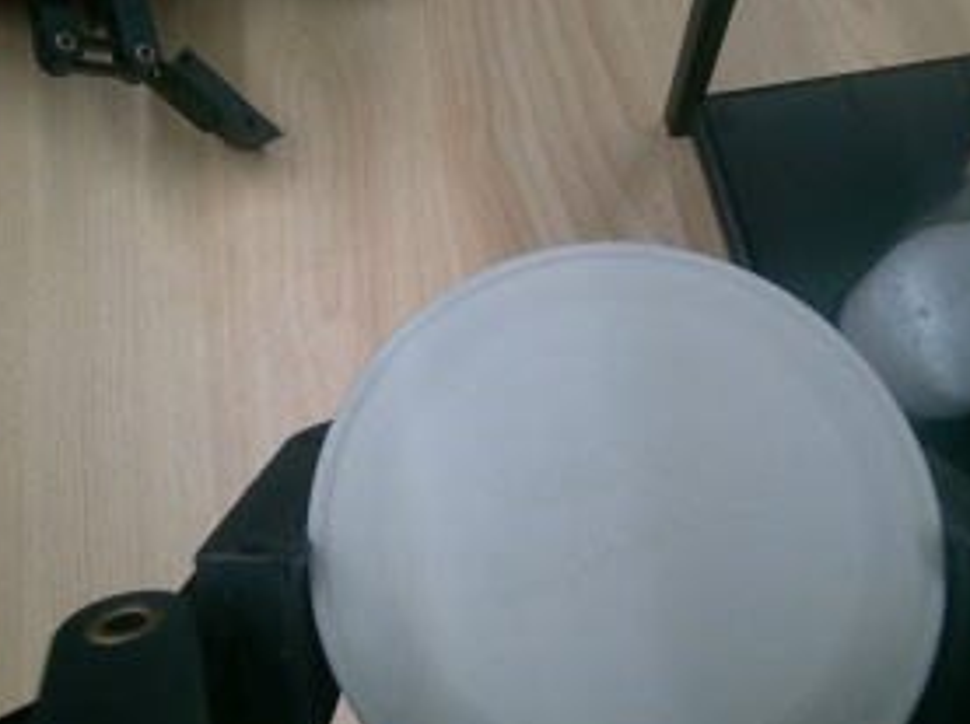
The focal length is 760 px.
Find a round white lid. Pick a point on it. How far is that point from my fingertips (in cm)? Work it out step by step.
Where the fingertips would meet: at (577, 457), depth ≈ 11.2 cm
Round white lid: at (625, 536), depth ≈ 7.4 cm
Forward = object depth − fingertip depth = 7.4 − 11.2 = -3.8 cm
Right of the fingertips ≈ 0.2 cm
Down from the fingertips ≈ 0.6 cm
Straight-line distance = √(forward² + right² + down²) = √((-3.8)² + 0.2² + 0.6²) = 3.9 cm
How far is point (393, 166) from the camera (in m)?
0.313
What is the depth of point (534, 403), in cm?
7.9
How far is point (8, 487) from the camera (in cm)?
26.8
